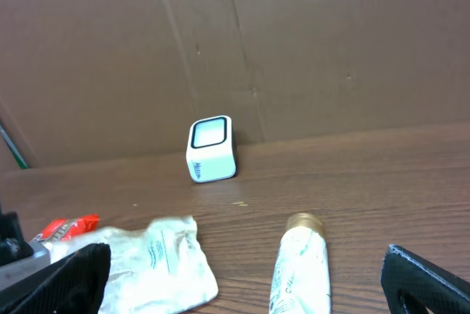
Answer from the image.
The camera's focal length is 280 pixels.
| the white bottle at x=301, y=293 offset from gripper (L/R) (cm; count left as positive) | -4.9 |
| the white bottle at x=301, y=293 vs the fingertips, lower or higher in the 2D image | lower |
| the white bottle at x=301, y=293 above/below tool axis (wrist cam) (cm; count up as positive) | -13.5 |
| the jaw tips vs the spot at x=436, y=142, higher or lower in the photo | lower |
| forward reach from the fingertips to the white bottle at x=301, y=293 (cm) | 9.8 |
